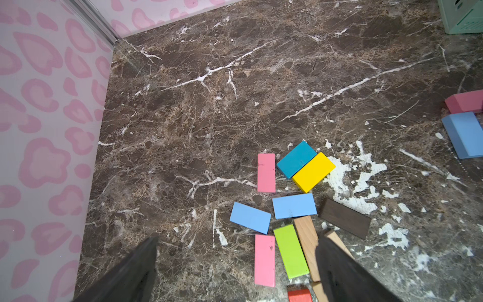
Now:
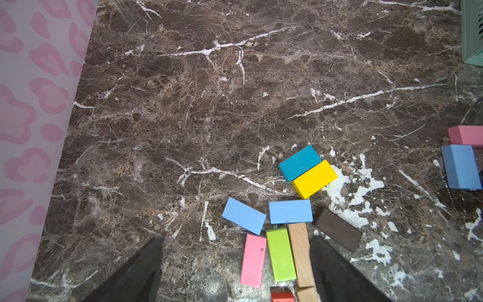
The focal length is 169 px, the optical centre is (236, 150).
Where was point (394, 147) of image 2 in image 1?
[390, 128]
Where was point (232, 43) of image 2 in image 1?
[222, 67]
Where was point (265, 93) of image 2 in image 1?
[256, 103]
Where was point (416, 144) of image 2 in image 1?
[413, 121]
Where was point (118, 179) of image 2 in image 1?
[138, 201]
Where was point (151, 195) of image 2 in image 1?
[166, 211]
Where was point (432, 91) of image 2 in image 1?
[420, 67]
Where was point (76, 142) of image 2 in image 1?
[102, 174]
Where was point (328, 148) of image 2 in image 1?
[323, 141]
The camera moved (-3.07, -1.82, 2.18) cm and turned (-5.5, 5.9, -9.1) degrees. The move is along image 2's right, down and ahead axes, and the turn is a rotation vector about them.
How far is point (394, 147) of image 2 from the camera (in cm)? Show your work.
In image 1: (390, 128)
Lens distortion: small
Corrected for the turn = (390, 128) rotated by (5.5, -5.9, 9.1) degrees = (365, 136)
Parallax in x = 365 - 394 = -29 px
Pixels from centre = 365 - 236 = 129 px
Depth = (focal length × move right - pixels from centre × move ahead) / parallax = (169 × (-3.07) - 129 × 2.18) / (-29) = (-518.83 - 281.22) / (-29) = -800.05 / (-29) = 27.6 cm
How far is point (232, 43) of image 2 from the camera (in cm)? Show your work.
In image 1: (222, 67)
Lens distortion: small, but non-square pixels can throw off triangulation
Depth by eye ≈ 33.6 cm
